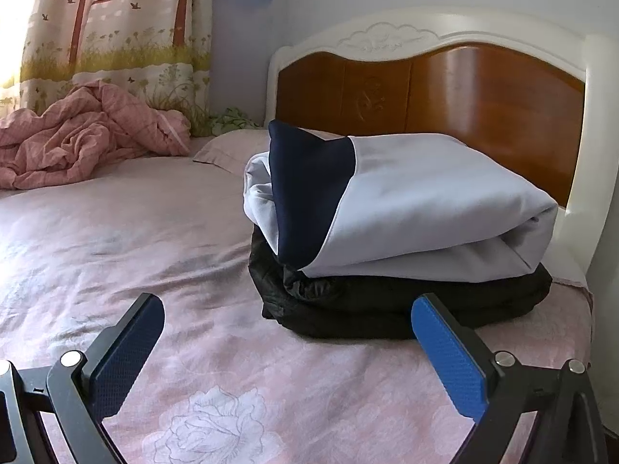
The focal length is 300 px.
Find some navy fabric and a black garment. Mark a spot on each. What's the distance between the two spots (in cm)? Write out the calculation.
Navy fabric: pixel (312, 170), depth ≈ 26.0 cm
Black garment: pixel (336, 307), depth ≈ 22.5 cm
Difference across the image ≈ 11.4 cm
Depth difference = 26.0 − 22.5 = 3.5 cm
Total distance = √(difference across the image² + depth difference²) = √(11.4² + 3.5²) = 11.9 cm
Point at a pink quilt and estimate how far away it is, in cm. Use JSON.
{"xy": [100, 124], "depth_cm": 71.3}
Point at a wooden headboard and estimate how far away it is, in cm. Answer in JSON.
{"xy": [529, 92], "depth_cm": 45.7}
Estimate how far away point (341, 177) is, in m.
0.260
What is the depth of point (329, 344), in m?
0.224
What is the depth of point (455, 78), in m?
0.617
